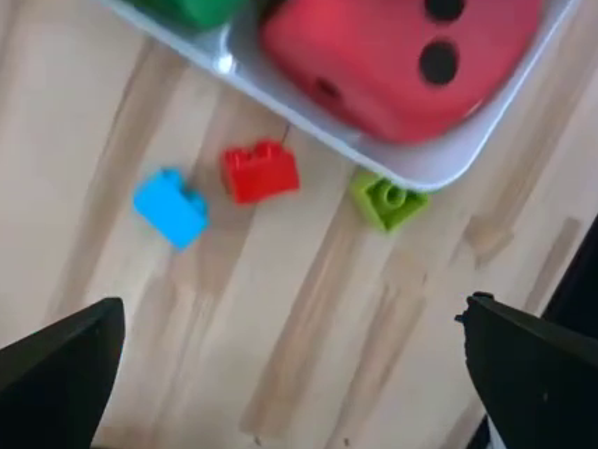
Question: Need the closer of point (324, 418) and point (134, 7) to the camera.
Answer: point (134, 7)

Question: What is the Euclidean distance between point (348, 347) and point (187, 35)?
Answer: 20.8 cm

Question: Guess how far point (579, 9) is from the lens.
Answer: 28.5 cm

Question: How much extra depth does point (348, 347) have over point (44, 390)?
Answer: 22.9 cm

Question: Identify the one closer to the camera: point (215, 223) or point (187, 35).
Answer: point (187, 35)

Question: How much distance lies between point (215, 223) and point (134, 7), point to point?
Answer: 11.3 cm

